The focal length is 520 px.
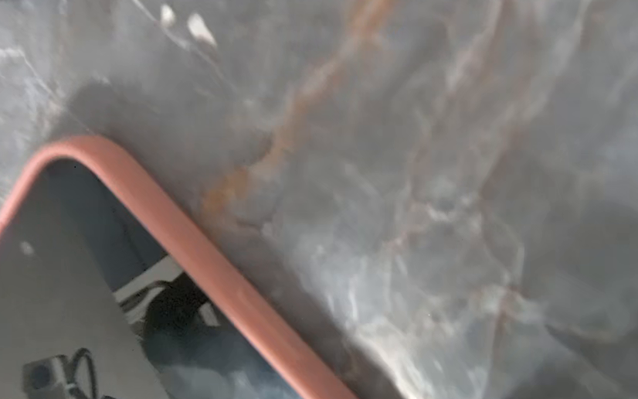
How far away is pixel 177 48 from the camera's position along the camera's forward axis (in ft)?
0.323

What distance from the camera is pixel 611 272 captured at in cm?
9.0

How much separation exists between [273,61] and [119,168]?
1.51 inches

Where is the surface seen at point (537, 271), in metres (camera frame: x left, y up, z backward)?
(-0.036, -0.011, -0.093)

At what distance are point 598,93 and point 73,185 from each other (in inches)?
3.84

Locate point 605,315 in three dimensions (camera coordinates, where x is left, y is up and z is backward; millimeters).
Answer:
(-46, -17, -92)

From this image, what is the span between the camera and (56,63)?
106mm

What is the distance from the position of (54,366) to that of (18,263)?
0.085 ft

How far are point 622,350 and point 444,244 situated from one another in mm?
31

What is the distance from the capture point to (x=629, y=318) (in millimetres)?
91

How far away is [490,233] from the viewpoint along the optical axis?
93mm

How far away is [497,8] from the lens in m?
0.083

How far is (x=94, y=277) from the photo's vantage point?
4.40 inches

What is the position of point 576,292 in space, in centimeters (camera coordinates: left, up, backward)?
(-4.1, -1.4, -9.2)

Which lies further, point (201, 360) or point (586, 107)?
point (201, 360)

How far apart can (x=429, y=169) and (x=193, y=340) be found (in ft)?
0.191

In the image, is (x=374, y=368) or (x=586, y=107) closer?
(x=586, y=107)

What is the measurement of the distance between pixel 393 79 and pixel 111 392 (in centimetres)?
9.2

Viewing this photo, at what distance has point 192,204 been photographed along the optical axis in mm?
107

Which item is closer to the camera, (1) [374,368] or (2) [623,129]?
(2) [623,129]

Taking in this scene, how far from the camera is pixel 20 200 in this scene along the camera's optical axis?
0.368 ft
